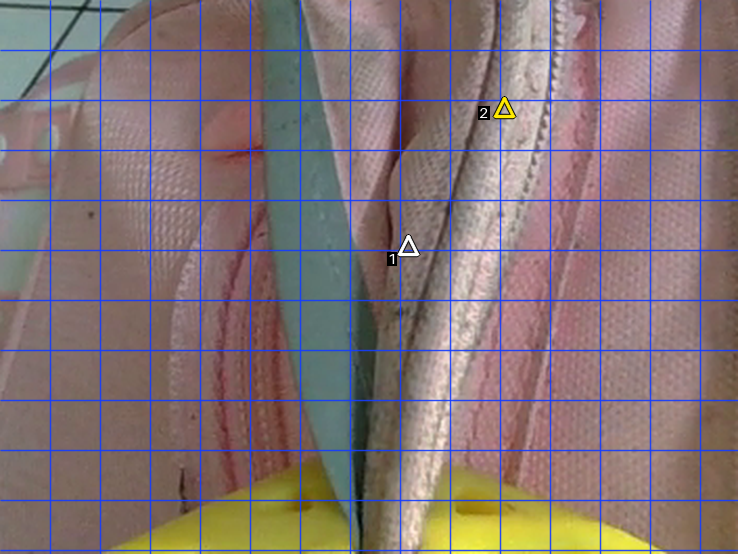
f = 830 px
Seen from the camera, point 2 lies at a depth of 0.097 m.
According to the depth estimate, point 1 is 0.090 m from the camera.
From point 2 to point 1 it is 0.021 m.
